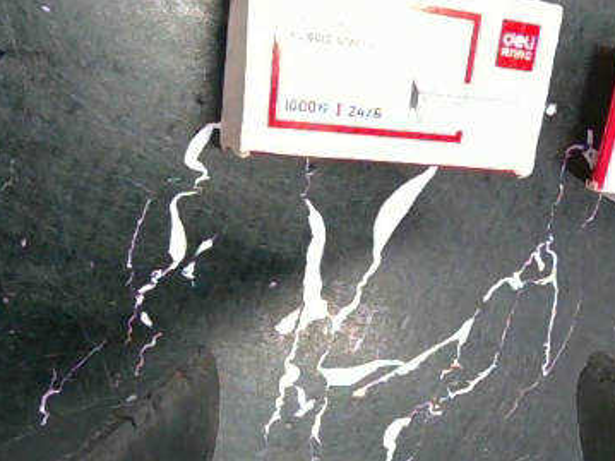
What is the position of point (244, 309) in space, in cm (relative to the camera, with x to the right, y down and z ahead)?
(-1.4, 1.8, 17.1)

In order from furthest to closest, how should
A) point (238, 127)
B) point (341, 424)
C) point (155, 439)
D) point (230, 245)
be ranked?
point (341, 424) > point (230, 245) > point (238, 127) > point (155, 439)

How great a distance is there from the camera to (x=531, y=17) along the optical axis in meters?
0.155

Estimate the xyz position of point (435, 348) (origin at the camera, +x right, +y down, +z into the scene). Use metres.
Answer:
(0.034, 0.031, 0.189)

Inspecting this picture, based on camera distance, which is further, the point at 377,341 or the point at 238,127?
the point at 377,341

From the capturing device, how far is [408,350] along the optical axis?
187 mm

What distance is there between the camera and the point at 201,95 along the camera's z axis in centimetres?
15.6

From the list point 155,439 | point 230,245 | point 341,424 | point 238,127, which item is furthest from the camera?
point 341,424

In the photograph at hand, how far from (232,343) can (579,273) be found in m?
0.097

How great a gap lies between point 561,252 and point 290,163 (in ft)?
0.261

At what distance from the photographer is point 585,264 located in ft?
0.646

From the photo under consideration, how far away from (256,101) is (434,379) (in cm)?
9.1

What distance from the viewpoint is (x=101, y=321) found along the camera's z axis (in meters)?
0.162

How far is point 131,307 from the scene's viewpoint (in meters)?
0.163

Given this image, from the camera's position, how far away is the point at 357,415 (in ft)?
0.613

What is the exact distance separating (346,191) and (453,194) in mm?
28

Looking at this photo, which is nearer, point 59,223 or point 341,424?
point 59,223

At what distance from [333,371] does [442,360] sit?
31 mm

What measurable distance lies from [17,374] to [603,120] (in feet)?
0.494

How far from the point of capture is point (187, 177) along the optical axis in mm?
159

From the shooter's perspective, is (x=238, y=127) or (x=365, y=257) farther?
(x=365, y=257)

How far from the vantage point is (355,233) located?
17.4 centimetres

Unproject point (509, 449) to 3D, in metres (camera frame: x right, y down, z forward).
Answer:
(0.059, 0.064, 0.206)
